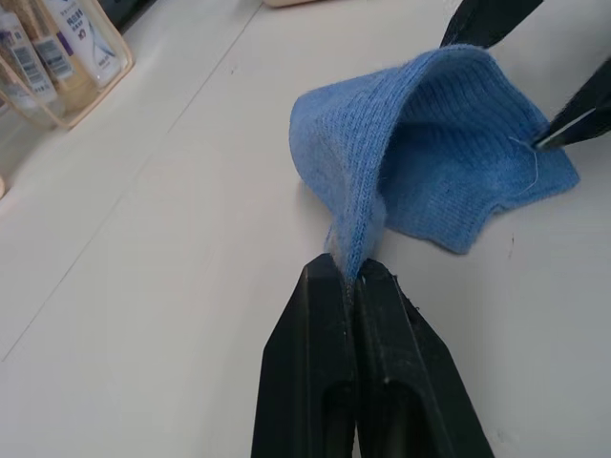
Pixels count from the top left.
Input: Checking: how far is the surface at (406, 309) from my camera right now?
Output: 7.2cm
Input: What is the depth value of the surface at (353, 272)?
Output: 8.0cm
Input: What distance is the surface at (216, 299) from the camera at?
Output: 16.2cm
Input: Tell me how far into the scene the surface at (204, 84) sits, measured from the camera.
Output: 30.0cm
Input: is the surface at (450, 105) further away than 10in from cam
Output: No
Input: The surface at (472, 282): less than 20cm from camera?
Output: Yes
